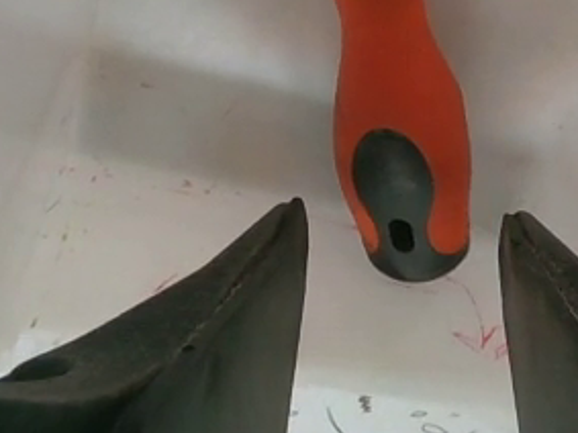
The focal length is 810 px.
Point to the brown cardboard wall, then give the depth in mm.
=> No brown cardboard wall visible
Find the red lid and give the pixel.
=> No red lid visible
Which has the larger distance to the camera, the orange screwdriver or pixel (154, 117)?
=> pixel (154, 117)
